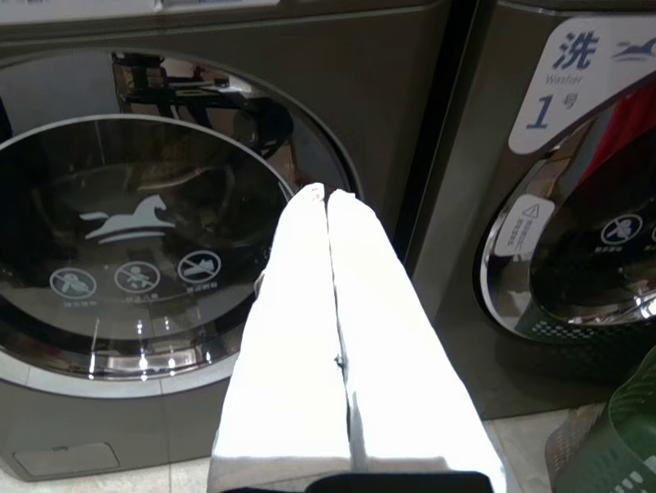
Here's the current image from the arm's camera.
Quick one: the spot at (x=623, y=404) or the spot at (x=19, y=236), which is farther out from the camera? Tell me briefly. Looks like the spot at (x=623, y=404).
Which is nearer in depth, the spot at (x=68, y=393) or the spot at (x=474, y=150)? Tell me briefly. It's the spot at (x=474, y=150).
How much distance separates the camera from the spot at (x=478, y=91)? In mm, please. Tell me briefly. The camera is 577 mm from the spot at (x=478, y=91).
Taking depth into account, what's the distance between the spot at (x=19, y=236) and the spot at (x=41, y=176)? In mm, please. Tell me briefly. That's roughly 91 mm.
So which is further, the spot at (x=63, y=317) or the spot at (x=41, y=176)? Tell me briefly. Probably the spot at (x=63, y=317).
